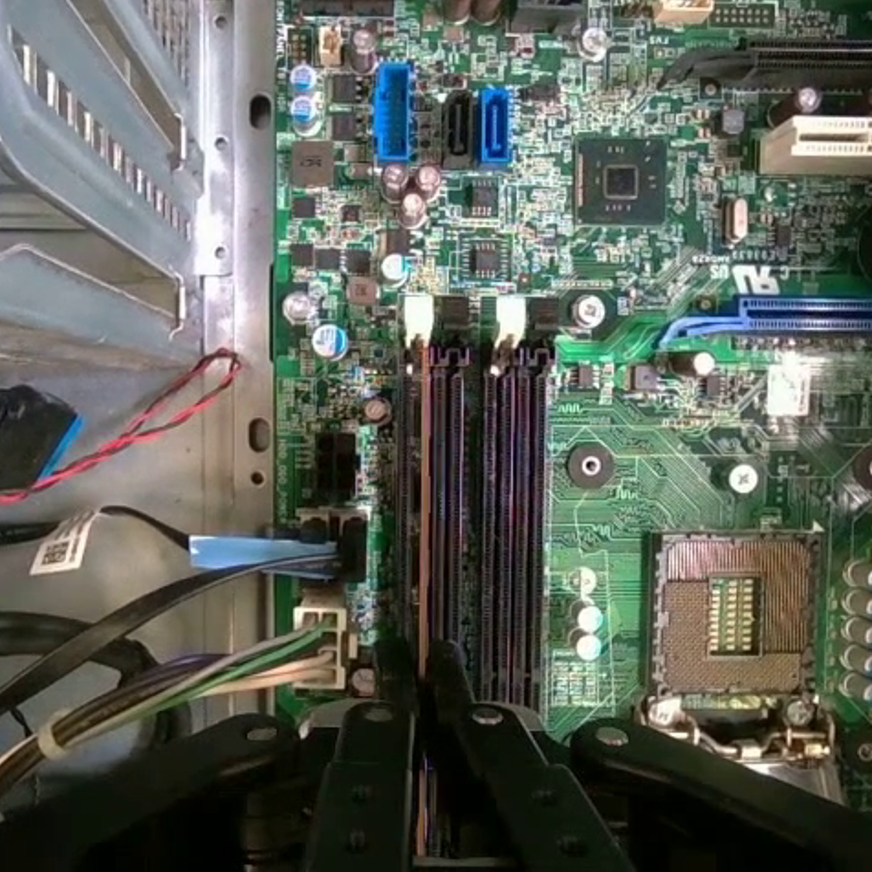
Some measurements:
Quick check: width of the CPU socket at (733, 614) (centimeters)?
My estimate is 4.2 cm.

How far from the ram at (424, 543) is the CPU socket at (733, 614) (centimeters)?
Around 8.4 cm, point to point.

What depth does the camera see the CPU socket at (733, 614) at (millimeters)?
It's 185 mm away.

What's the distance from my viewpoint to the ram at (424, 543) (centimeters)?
I'd say 17.2 cm.

